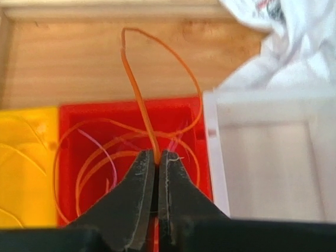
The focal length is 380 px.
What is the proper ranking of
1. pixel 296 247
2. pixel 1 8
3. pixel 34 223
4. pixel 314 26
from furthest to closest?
1. pixel 1 8
2. pixel 34 223
3. pixel 314 26
4. pixel 296 247

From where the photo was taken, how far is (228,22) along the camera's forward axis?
42.2cm

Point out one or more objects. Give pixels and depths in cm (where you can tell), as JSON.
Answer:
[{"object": "orange cable", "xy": [136, 87]}, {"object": "white shirt", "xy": [333, 22], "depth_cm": 32.9}]

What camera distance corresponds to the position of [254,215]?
366 mm

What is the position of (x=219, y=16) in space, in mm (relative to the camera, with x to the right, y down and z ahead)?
(56, -120, 418)

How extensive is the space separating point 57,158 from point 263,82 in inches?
8.51

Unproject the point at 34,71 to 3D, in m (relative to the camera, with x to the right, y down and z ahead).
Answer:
(-0.147, -0.060, 0.416)

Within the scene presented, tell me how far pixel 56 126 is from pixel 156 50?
154 mm

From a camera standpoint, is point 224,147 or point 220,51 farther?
point 220,51

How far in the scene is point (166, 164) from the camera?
12.5 centimetres

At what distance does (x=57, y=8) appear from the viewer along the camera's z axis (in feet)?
1.335

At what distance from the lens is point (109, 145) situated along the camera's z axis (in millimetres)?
372

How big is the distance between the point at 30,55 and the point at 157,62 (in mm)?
142

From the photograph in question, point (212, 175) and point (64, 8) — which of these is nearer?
point (212, 175)

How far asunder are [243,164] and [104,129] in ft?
0.459

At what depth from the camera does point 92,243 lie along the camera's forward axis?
3.7 centimetres

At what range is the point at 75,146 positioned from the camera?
1.057 ft

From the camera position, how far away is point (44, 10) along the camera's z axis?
41.1 cm
